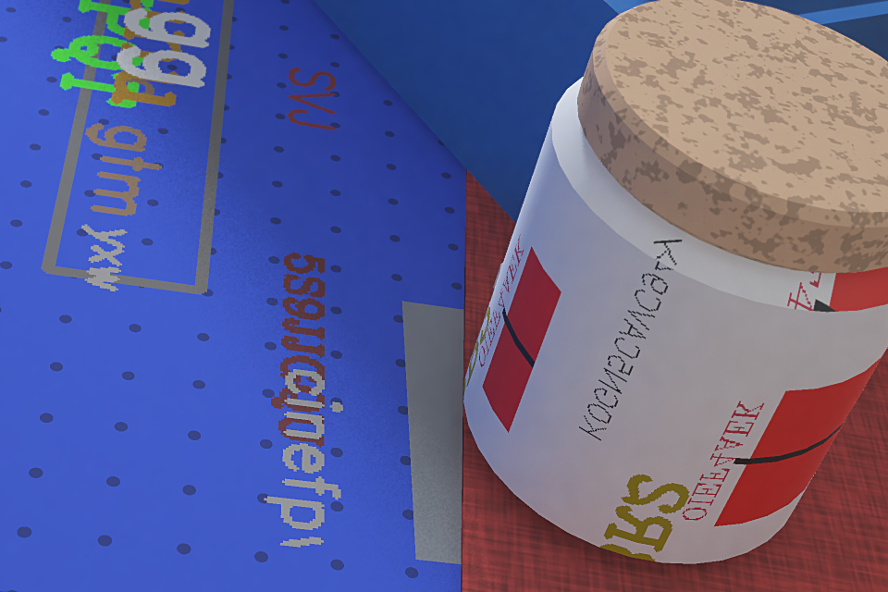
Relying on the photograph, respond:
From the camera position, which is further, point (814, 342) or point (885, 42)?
point (885, 42)

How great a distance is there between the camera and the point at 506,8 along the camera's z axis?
0.410m

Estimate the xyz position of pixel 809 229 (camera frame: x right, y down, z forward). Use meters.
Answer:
(0.067, -0.012, 0.279)

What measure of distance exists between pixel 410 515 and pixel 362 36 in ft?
0.613

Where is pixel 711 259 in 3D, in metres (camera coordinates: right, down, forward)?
(0.050, -0.007, 0.287)

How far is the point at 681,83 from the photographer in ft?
0.985

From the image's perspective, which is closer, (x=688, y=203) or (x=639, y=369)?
(x=688, y=203)

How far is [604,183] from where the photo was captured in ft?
0.975

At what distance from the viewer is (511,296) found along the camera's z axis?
0.329m

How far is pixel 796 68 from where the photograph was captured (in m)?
0.316

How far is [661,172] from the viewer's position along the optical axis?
284 mm

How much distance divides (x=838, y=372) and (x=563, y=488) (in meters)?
0.064

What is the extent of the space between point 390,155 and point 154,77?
7.2 centimetres

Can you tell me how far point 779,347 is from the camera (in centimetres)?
29.4

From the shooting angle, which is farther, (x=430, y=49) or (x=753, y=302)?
(x=430, y=49)

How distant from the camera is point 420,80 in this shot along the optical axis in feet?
1.479

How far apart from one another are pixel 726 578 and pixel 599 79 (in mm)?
121
